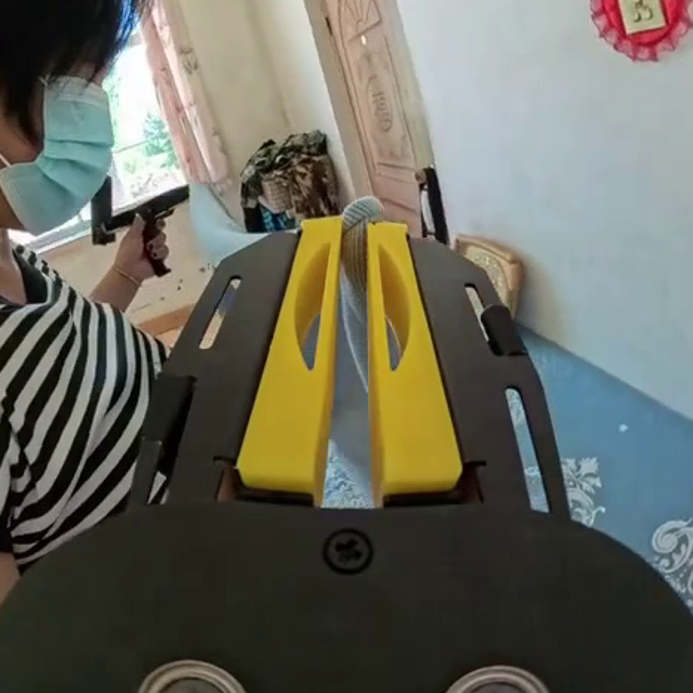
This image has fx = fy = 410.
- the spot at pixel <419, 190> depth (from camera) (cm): 200.1
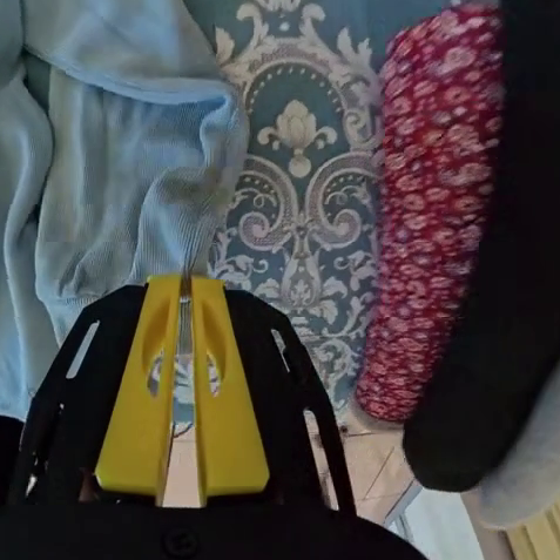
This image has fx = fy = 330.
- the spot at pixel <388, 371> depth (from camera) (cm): 32.3
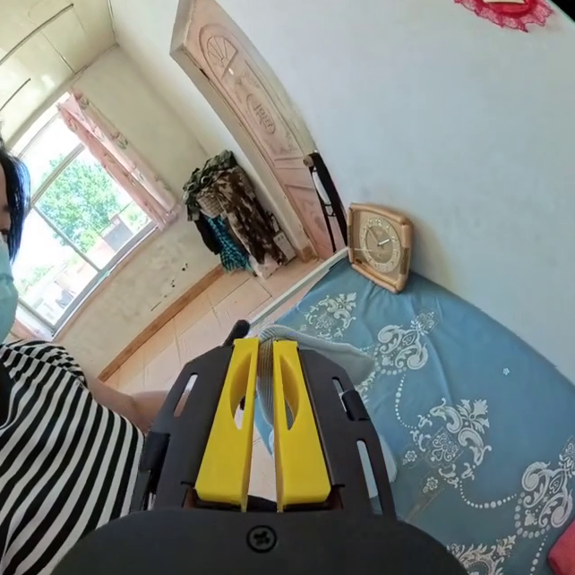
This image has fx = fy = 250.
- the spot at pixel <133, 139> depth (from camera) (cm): 266.4
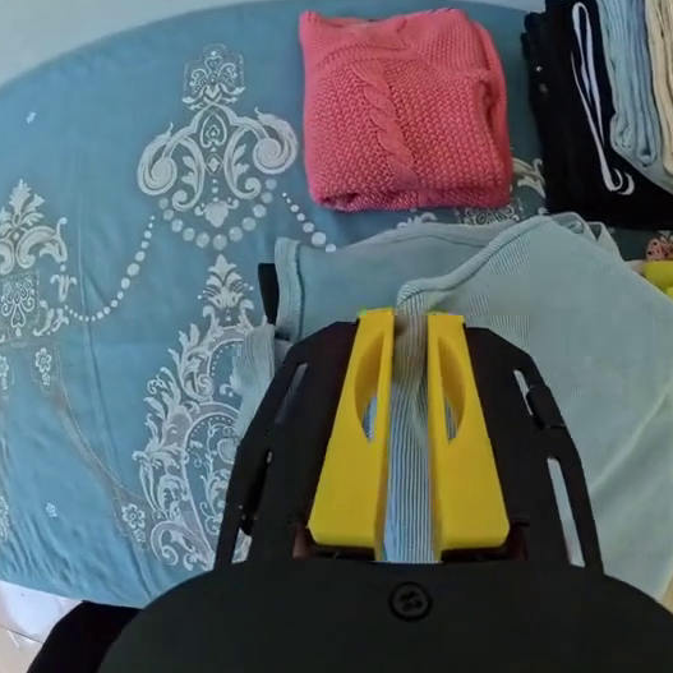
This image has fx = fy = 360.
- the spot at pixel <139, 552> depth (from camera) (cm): 48.2
